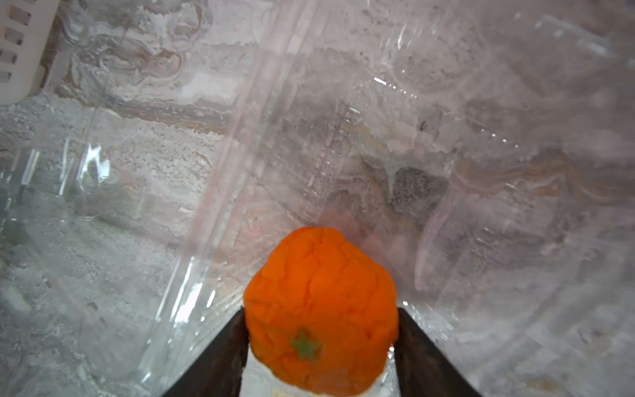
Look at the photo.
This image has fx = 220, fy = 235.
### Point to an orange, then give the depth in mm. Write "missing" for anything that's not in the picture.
(319,275), 78 mm

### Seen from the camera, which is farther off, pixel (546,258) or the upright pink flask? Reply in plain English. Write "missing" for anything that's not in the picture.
missing

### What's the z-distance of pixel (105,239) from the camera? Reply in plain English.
The scene depth at pixel (105,239) is 142 mm.

